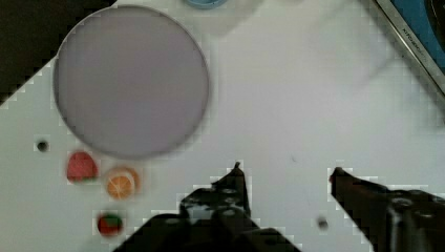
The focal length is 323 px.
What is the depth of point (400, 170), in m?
0.523
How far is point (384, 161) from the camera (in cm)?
52.5
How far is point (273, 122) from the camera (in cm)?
53.4
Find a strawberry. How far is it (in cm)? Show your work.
Location: (82, 166)
Endpoints: (82, 151), (82, 180)
Apparent size = 180 - 151 = 29 px
Real size ≈ 4.6 cm
Depth = focal length × real size / apparent size = 323 × 4.6 / 29 = 51.2 cm
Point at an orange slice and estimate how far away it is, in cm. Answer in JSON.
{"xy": [122, 183], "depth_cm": 52.0}
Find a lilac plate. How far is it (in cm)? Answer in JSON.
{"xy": [131, 79], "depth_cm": 50.2}
